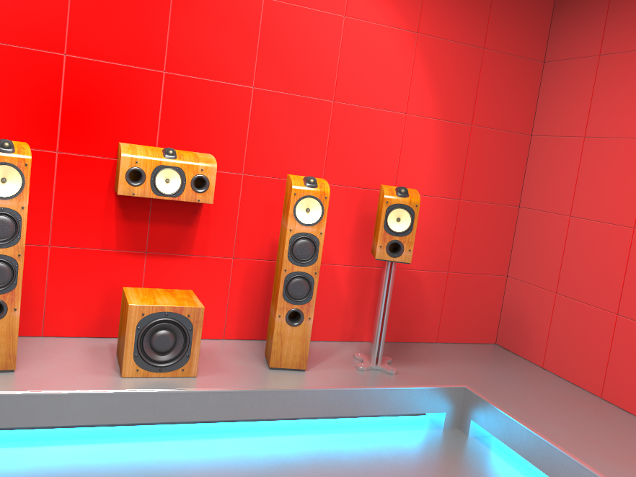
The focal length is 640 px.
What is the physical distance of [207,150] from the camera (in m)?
3.63

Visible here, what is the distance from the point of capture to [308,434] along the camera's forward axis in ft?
10.7

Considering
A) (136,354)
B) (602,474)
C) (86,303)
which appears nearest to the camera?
(602,474)

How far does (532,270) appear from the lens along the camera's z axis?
430 centimetres

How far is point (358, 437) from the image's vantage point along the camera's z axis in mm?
3318

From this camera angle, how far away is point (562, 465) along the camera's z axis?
2.85m

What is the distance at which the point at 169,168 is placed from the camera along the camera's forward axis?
3340mm

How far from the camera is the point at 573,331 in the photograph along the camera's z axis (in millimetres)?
3915

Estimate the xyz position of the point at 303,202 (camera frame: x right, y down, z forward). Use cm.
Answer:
(-7, -19, 334)

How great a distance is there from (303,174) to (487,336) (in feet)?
6.03

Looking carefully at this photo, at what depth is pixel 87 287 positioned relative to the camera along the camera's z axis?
11.6 ft

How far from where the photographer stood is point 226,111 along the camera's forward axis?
3.63m

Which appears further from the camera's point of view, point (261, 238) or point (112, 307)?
point (261, 238)

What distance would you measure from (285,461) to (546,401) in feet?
4.96

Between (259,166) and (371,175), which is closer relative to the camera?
(259,166)

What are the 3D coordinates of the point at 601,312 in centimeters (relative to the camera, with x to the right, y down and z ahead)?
(166, 43, 373)

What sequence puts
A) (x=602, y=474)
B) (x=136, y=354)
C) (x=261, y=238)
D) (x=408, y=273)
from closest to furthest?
(x=602, y=474) → (x=136, y=354) → (x=261, y=238) → (x=408, y=273)

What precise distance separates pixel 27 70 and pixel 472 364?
3035 millimetres

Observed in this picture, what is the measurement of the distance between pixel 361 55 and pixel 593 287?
197 centimetres

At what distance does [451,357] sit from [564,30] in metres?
2.27

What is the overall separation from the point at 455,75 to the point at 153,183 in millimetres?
2059

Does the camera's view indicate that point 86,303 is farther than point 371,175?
No

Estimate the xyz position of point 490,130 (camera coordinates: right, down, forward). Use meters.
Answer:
(1.16, -0.72, 4.28)
